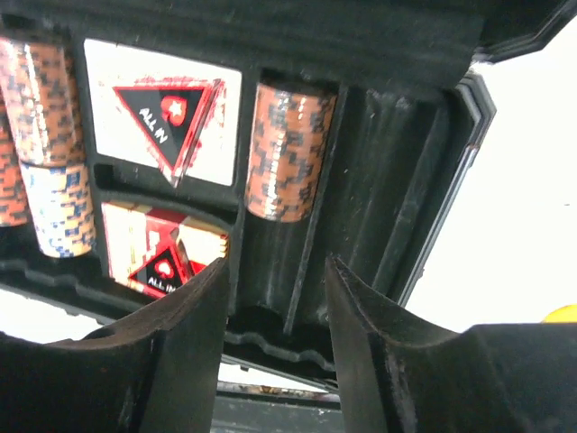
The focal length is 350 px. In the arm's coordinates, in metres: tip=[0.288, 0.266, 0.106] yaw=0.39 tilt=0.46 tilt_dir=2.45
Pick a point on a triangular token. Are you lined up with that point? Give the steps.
Triangular token: pixel (167, 117)
Spot straight below the gripper: (302, 213)
Offset right in the picture ≈ -0.076 m
Offset up in the picture ≈ 0.049 m
Picture right, in the arm's axes = (cos(yaw), sin(yaw)) = (cos(0.39), sin(0.39)) = (0.925, 0.380)
Picture up, in the arm's axes = (-sin(yaw), cos(yaw)) = (-0.380, 0.925)
Move = offset right · picture right + offset up · picture up = -0.076 · (0.925, 0.380) + 0.049 · (-0.380, 0.925) = (-0.089, 0.016) m
Goal = tip + move = (0.288, 0.266) + (-0.089, 0.016) = (0.199, 0.282) m
Distance to move = √((-0.089)² + 0.016²) = 0.090 m
Lined up (within 0.02 m)? 0.090 ≥ 0.02, so no
